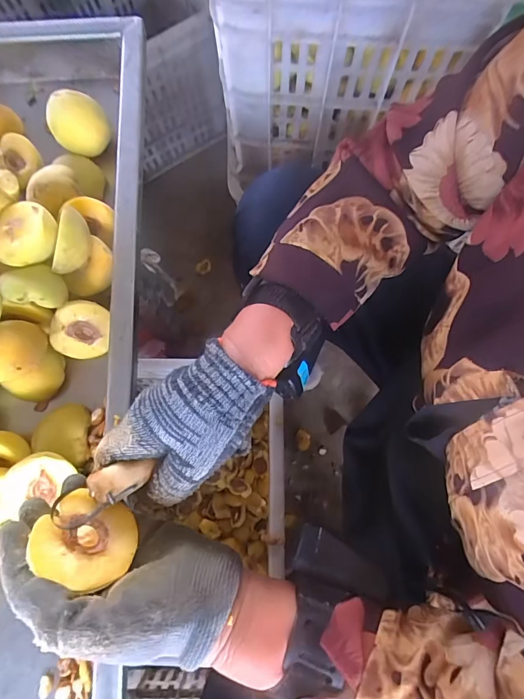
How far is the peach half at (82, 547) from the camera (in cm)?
25.3
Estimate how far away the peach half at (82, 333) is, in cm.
39.0
